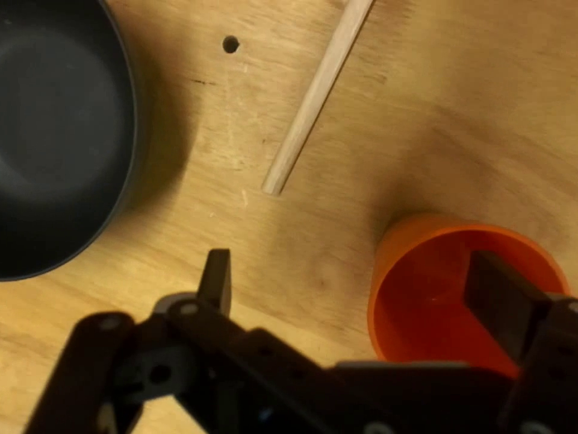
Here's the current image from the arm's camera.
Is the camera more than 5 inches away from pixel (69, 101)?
yes

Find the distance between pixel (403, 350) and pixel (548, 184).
5.0 inches

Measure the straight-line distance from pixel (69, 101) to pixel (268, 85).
4.9 inches

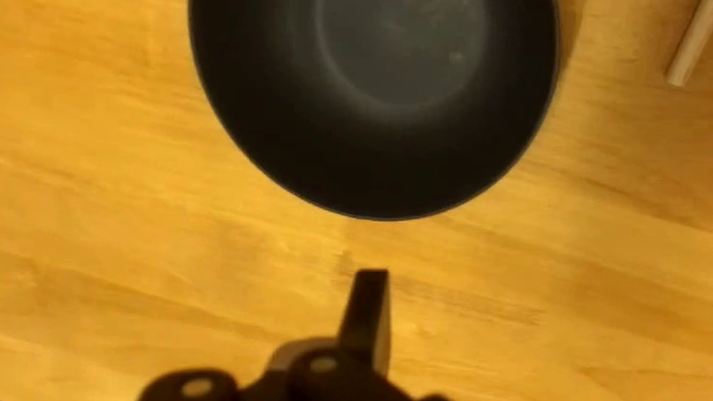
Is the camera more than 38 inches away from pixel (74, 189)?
no

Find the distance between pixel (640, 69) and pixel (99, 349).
17.0 inches

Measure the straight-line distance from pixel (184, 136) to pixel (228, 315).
5.1 inches

